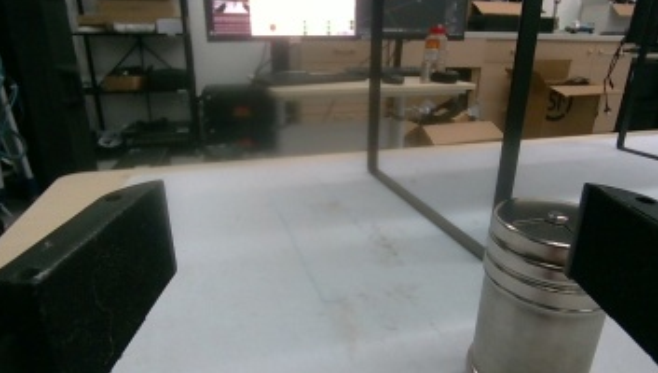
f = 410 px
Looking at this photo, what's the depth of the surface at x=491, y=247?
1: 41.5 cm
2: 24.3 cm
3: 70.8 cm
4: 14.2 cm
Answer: 4
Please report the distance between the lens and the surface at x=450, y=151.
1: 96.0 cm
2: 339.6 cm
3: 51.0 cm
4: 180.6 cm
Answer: 3
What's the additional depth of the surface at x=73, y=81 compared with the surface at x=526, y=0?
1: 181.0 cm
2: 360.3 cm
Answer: 1
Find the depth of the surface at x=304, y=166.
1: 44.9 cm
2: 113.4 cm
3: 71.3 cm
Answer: 1
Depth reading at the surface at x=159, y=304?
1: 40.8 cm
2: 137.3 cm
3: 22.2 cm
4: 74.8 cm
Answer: 3
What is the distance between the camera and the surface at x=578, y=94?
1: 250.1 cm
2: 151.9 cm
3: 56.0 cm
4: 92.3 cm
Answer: 1
